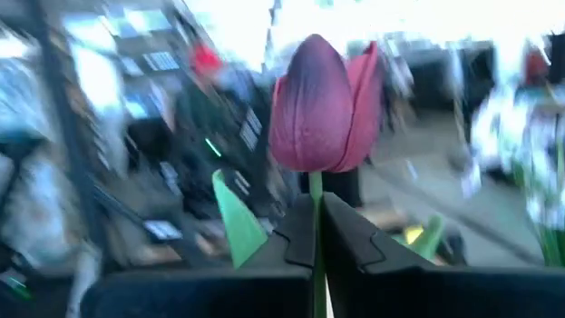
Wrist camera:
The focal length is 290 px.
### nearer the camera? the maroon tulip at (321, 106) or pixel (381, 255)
pixel (381, 255)

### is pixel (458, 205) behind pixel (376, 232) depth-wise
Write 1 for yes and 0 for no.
1

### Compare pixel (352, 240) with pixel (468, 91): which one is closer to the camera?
pixel (352, 240)

